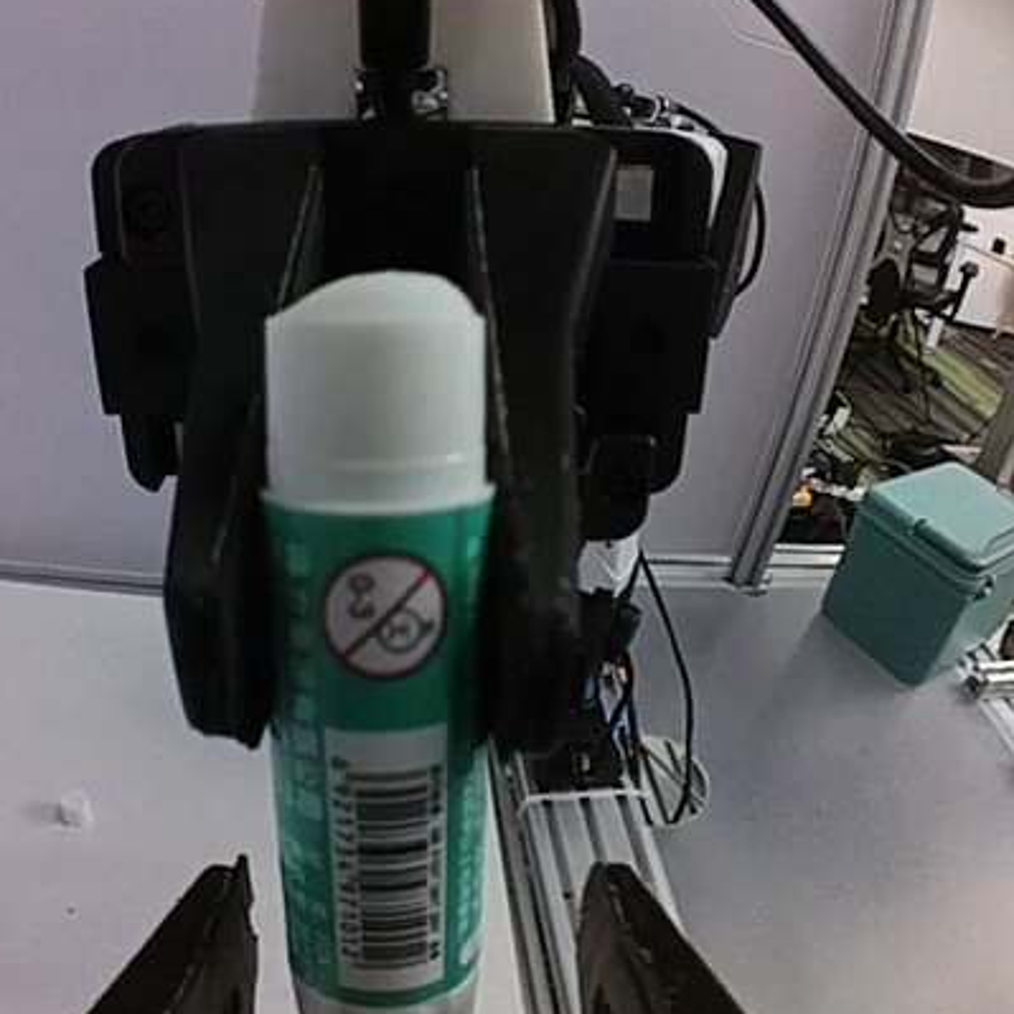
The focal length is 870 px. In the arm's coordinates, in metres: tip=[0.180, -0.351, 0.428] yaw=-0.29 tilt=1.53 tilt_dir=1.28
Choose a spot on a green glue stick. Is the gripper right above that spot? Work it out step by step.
Green glue stick: at (377, 733)
Going straight down, the gripper lands at: (421, 908)
Error right in the picture ≈ -0.008 m
Error up in the picture ≈ -0.010 m, ignoring height (the point only appears above the landing spot because of the viewpoint)
Picture right, in the arm's axes = (cos(yaw), sin(yaw)) = (cos(-0.29), sin(-0.29)) = (0.958, -0.286)
Picture up, in the arm's axes = (-sin(yaw), cos(yaw)) = (0.286, 0.958)
Move = error right × picture right + error up × picture up = -0.008 × (0.958, -0.286) + (-0.010) × (0.286, 0.958) = (-0.011, -0.007) m
New position = tip + move = (0.180, -0.351) + (-0.011, -0.007) = (0.169, -0.358) m
Distance to move = √((-0.011)² + (-0.007)²) = 0.013 m
Lined up (within 0.02 m)? 0.013 < 0.02, so yes
